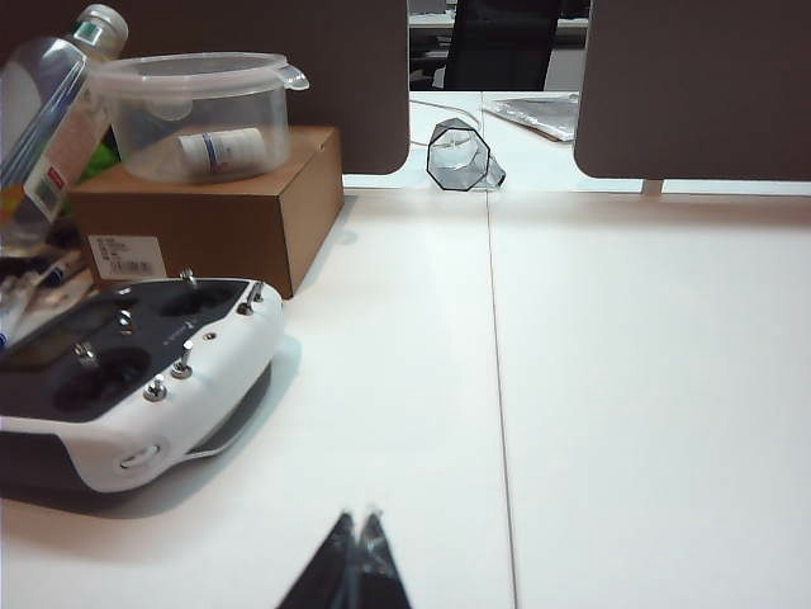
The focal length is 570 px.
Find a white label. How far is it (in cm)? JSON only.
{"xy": [124, 256], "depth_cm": 49.0}
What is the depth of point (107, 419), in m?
0.28
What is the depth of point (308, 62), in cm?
63.8
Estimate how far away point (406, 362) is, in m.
0.41
